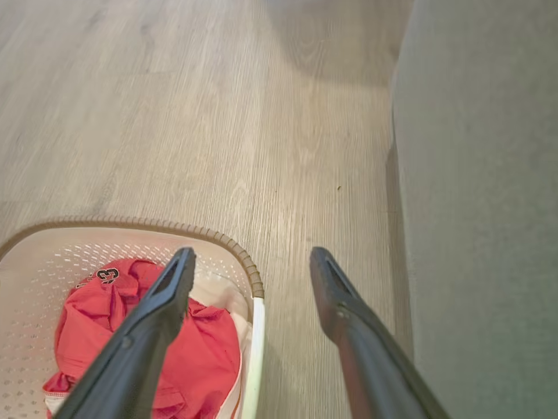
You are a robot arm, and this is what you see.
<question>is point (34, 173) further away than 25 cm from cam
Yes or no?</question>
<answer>Yes.</answer>
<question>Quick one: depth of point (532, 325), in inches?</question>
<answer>Approximately 5.4 in.</answer>
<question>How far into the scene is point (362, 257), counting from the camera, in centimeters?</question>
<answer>Looks like 39.7 cm.</answer>
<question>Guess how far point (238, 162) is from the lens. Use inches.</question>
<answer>Approximately 18.7 in.</answer>
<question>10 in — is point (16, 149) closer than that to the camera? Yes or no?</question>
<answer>No.</answer>
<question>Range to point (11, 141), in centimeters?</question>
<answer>It's roughly 54.4 cm from the lens.</answer>
